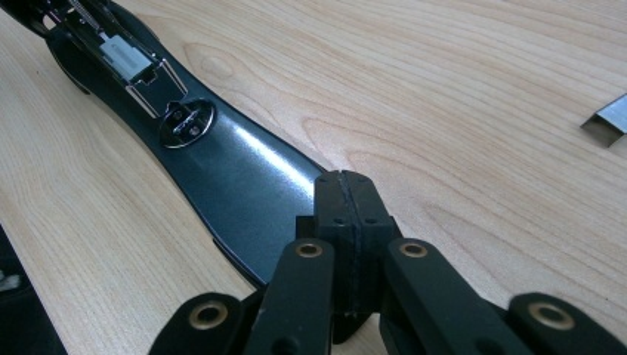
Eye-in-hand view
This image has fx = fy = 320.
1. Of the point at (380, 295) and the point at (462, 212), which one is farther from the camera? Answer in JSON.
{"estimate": "point at (462, 212)"}
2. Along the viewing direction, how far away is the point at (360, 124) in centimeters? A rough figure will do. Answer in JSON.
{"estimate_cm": 15}
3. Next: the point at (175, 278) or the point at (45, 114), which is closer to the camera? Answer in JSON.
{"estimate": "point at (175, 278)"}
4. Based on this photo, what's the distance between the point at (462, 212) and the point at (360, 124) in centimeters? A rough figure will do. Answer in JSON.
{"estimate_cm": 6}
